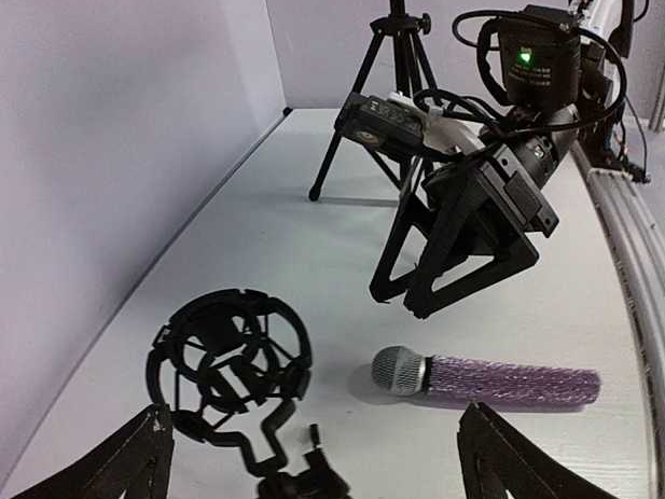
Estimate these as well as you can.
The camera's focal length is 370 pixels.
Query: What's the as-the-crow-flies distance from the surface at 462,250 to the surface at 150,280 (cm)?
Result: about 48 centimetres
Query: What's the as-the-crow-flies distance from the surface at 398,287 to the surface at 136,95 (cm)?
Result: about 51 centimetres
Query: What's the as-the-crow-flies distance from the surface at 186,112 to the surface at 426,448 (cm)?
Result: about 65 centimetres
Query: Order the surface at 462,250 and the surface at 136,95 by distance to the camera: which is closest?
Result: the surface at 462,250
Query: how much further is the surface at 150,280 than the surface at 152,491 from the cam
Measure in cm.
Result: about 46 centimetres
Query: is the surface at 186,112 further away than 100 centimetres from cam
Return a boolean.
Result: false
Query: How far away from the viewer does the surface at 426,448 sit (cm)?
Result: about 31 centimetres
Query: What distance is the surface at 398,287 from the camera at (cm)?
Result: about 26 centimetres
